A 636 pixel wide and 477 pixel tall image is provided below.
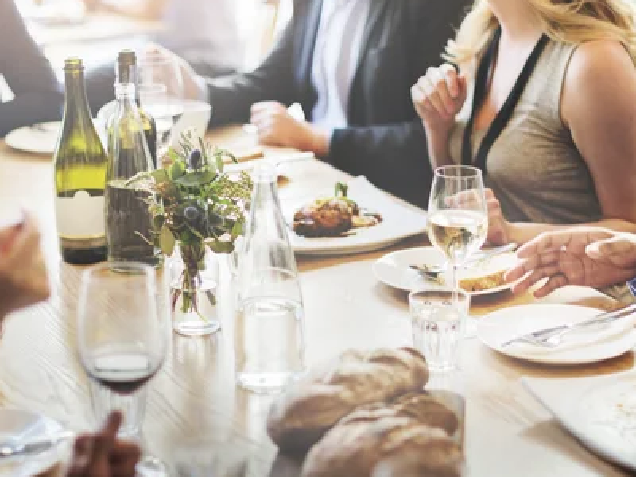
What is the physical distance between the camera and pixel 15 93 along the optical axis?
3111mm

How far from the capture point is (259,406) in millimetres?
1142

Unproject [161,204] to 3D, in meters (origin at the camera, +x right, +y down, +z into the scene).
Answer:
(-0.20, -0.04, 1.34)

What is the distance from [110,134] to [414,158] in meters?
1.35

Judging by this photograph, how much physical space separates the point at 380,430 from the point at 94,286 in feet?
0.96

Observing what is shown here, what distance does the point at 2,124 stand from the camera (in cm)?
262

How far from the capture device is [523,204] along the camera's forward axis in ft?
7.73

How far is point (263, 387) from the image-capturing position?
119 cm

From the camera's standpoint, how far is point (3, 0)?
10.8 ft

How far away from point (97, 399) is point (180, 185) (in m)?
0.33

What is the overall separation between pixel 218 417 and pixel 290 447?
16 cm

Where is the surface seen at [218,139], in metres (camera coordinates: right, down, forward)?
(-0.23, -0.23, 2.47)

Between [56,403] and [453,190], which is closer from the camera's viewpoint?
[56,403]

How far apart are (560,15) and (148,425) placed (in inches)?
56.7

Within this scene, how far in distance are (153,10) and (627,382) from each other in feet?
10.0

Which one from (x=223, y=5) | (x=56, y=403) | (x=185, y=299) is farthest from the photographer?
(x=223, y=5)

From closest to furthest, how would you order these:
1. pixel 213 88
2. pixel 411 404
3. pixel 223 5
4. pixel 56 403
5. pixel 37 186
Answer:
pixel 411 404 < pixel 56 403 < pixel 37 186 < pixel 213 88 < pixel 223 5

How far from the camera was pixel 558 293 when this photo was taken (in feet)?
4.94

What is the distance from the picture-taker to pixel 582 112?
7.00ft

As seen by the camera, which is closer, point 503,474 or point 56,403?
point 503,474

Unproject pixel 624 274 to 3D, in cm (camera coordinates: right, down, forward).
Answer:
(49, 6, 166)

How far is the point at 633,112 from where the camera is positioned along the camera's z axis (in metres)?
2.09
